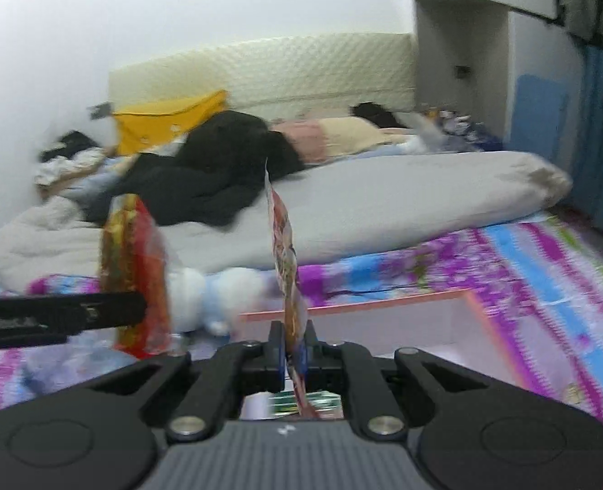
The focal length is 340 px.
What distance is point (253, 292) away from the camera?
0.548 m

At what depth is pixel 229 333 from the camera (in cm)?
54.9

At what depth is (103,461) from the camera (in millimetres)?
40

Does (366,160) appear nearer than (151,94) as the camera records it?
Yes

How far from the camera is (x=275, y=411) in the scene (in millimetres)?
428

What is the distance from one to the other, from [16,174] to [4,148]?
0.171m

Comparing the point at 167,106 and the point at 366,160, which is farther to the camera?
the point at 167,106

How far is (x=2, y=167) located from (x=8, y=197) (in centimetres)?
16.8

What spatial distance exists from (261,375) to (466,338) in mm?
466

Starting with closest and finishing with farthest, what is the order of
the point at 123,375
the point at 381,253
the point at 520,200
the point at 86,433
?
1. the point at 86,433
2. the point at 123,375
3. the point at 381,253
4. the point at 520,200

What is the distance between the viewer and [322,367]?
0.091 m

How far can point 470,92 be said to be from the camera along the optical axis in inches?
72.69

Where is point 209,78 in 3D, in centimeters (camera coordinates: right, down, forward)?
(-51.1, -94.3, 169.3)

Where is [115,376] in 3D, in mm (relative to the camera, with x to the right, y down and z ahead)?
(-45, 32, 69)

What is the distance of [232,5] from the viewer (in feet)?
5.111

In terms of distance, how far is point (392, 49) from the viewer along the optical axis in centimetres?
171.8

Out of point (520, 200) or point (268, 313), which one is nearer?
point (268, 313)

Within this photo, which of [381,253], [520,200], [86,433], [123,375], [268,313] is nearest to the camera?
[86,433]

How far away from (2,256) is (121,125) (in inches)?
45.70

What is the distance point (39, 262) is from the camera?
723 millimetres

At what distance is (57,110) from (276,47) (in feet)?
4.887

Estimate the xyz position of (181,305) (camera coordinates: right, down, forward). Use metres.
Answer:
(-0.200, 0.102, 0.535)

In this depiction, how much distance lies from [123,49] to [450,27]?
2026 mm
